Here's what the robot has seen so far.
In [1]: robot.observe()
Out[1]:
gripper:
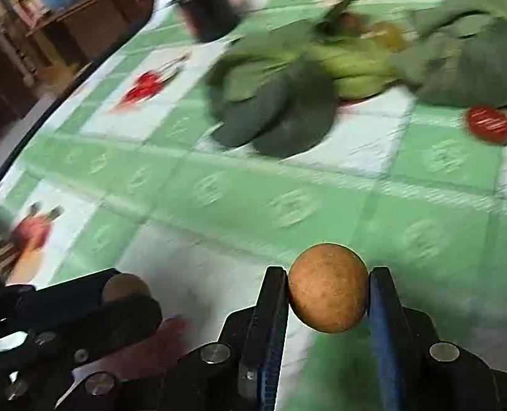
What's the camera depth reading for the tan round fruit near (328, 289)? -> 0.107 metres.
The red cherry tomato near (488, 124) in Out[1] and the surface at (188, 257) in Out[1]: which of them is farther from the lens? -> The surface at (188, 257) in Out[1].
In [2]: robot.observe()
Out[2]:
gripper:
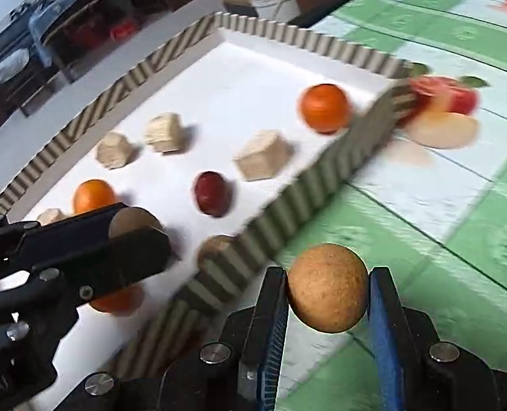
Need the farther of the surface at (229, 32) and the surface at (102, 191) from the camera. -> The surface at (229, 32).
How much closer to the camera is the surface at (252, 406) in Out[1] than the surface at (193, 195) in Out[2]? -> 0.159 metres.
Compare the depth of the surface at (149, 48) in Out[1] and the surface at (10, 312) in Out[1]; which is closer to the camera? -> The surface at (10, 312) in Out[1].
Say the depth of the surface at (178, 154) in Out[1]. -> 0.270 metres.
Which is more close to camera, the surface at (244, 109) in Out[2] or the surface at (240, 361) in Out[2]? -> The surface at (240, 361) in Out[2].
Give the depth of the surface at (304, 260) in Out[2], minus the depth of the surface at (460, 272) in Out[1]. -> -0.024 metres.
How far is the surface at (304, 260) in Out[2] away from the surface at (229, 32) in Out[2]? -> 0.292 metres.
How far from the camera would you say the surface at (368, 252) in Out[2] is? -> 0.182 metres.
